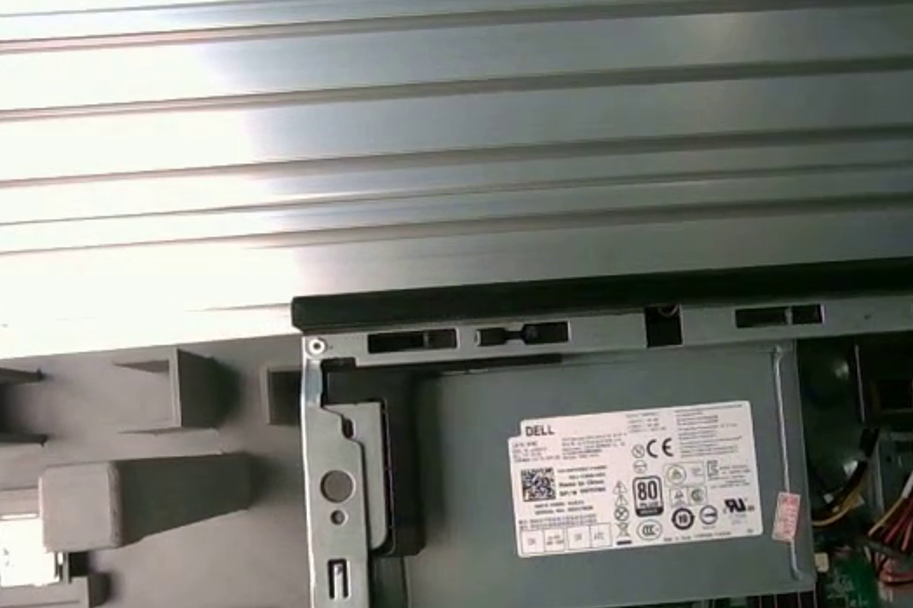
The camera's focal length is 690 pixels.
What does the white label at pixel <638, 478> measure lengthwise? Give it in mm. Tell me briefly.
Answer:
The length of the white label at pixel <638, 478> is about 77 mm.
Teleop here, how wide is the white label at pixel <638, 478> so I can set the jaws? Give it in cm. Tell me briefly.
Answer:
The span of the white label at pixel <638, 478> from edge to edge is 4.3 cm.
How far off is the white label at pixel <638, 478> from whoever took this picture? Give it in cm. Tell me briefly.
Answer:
The camera sees the white label at pixel <638, 478> at a depth of 21.6 cm.
